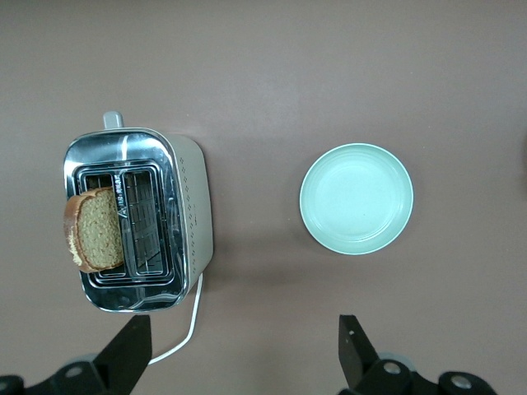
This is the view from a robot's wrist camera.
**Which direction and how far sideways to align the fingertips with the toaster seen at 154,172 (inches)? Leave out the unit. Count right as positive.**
-5.3

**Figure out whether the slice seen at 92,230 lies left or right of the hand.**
left

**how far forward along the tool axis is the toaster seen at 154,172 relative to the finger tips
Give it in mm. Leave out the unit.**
253

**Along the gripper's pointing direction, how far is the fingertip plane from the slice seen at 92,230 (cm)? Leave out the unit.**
23.4

